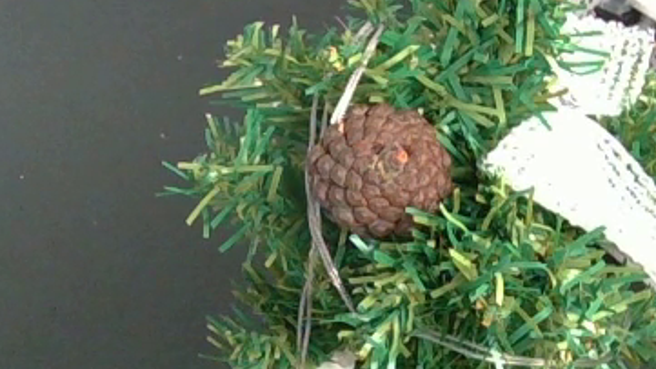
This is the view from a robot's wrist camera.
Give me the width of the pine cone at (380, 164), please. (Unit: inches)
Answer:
1.5 inches
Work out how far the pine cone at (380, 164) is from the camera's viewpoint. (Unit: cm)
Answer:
19.2 centimetres
